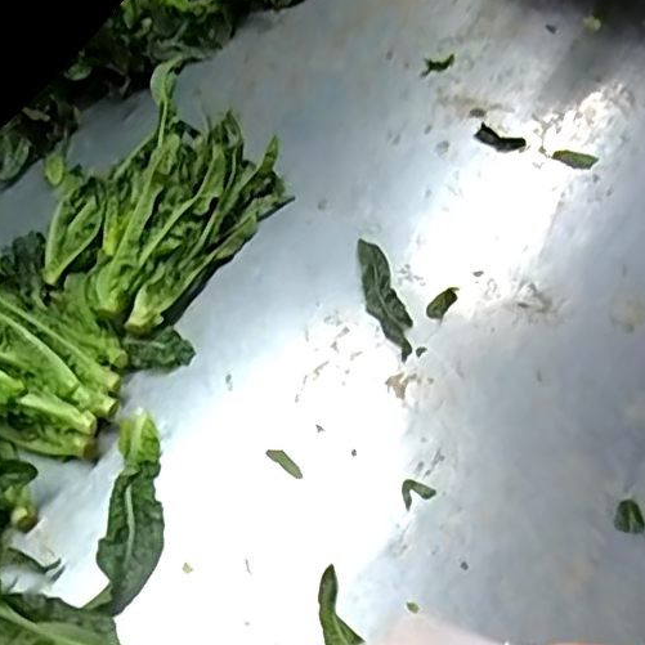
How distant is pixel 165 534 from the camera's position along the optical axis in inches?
20.36

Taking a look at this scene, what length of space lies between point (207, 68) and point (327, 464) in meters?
0.533

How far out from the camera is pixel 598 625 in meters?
0.466

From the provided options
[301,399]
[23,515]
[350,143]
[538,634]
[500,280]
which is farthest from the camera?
[350,143]

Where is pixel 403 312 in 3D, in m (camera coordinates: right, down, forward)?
(0.069, -0.009, 0.625)

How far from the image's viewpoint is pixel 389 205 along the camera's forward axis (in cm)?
71.1

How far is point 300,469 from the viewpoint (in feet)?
1.784

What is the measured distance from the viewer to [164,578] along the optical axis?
49.8 centimetres

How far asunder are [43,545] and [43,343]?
0.156 m

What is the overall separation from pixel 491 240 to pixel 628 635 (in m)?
0.347

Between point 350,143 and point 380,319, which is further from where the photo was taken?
point 350,143

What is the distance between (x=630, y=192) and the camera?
27.48 inches

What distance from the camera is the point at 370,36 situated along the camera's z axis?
87.7 centimetres

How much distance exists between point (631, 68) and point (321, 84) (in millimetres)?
343

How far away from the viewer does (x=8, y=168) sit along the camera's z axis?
2.461 ft

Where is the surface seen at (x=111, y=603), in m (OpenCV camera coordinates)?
(-0.139, 0.185, 0.478)

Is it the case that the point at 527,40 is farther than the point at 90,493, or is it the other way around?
the point at 527,40

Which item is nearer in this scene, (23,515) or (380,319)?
(23,515)

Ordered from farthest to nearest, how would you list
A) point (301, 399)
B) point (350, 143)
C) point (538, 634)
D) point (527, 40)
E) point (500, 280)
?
point (527, 40), point (350, 143), point (500, 280), point (301, 399), point (538, 634)

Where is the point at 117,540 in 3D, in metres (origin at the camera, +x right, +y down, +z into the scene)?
(-0.143, 0.152, 0.507)

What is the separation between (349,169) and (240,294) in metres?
0.185

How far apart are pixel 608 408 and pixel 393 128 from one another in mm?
377

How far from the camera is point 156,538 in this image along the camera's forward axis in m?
0.514
